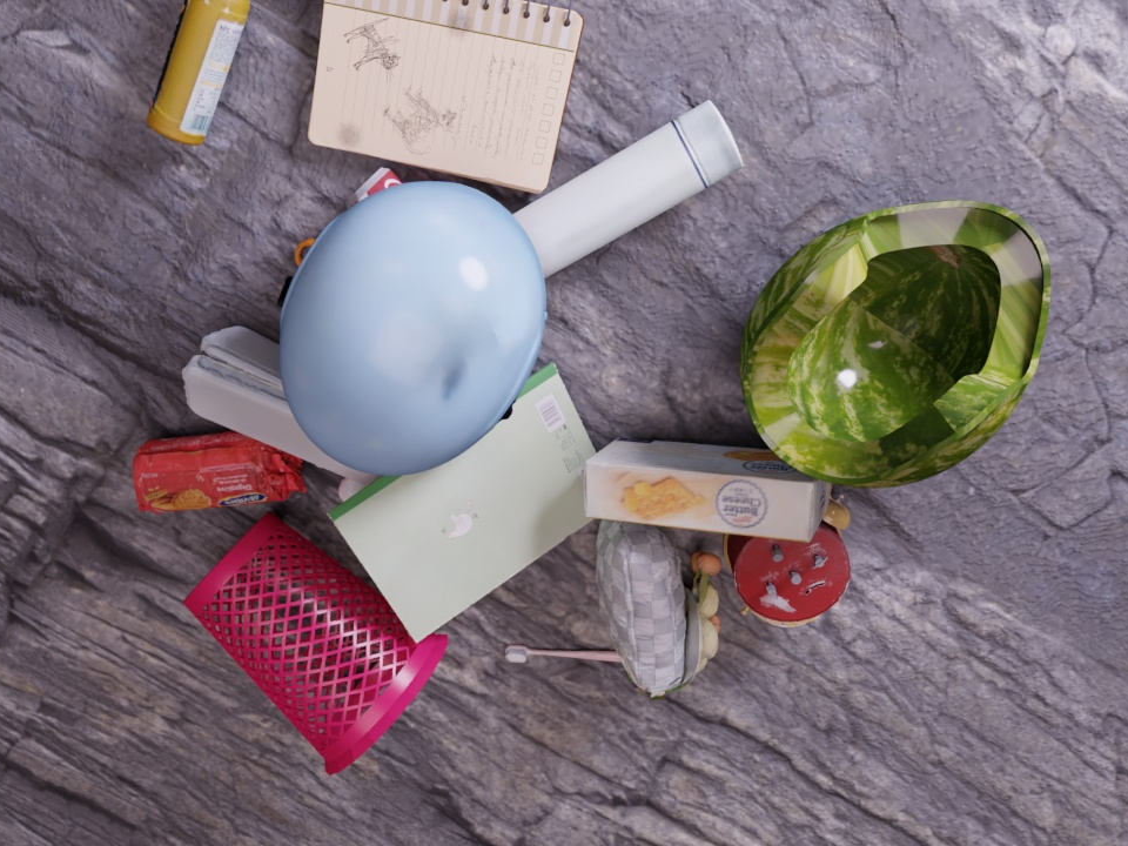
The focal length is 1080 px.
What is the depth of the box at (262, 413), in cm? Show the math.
Edge pixels: (185, 395), (376, 478)
Actual span ~ 19.8 cm
Span in the image = sqrt((376 - 185)**2 + (478 - 395)**2) = 208 px
Depth = focal length * actual span / span in the image = 1080 * 19.8 / 208 = 102.8 cm
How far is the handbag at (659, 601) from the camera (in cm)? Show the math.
Edge pixels: (606, 521), (662, 696)
Actual span ~ 18.5 cm
Span in the image = sqrt((662 - 606)**2 + (696 - 521)**2) = 184 px
Depth = focal length * actual span / span in the image = 1080 * 18.5 / 184 = 108.6 cm
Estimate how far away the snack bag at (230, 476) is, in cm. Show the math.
Edge pixels: (132, 478), (302, 462)
Actual span ~ 17.2 cm
Span in the image = sqrt((302 - 132)**2 + (478 - 462)**2) = 171 px
Depth = focal length * actual span / span in the image = 1080 * 17.2 / 171 = 108.6 cm
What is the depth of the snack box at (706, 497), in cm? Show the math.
Edge pixels: (584, 474), (829, 500)
Actual span ~ 22.8 cm
Span in the image = sqrt((829 - 584)**2 + (500 - 474)**2) = 246 px
Depth = focal length * actual span / span in the image = 1080 * 22.8 / 246 = 100.1 cm
